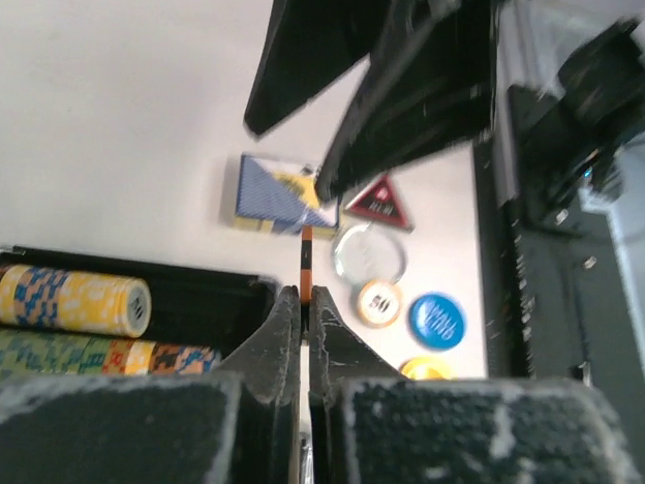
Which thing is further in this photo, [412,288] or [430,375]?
[412,288]

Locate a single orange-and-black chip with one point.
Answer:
[306, 264]

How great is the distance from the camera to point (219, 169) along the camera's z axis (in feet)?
1.332

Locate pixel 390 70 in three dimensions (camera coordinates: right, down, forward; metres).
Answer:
(0.024, -0.062, 0.161)

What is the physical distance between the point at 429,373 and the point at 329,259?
12.7 centimetres

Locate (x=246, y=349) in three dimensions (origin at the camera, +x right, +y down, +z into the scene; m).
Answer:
(-0.016, 0.022, 0.091)

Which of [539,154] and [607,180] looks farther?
[607,180]

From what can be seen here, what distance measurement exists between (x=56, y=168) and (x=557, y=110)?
47.4 cm

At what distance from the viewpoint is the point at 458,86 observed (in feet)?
0.587

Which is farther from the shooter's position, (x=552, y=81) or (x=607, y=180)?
(x=552, y=81)

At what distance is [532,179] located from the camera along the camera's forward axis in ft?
1.570

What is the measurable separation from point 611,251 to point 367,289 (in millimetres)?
283

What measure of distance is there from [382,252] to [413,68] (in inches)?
9.87

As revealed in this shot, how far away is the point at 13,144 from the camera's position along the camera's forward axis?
369 millimetres

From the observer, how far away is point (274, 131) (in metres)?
0.438

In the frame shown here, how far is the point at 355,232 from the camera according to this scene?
40.7 centimetres

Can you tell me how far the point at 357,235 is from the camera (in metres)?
0.406

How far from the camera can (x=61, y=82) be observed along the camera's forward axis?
40.5cm
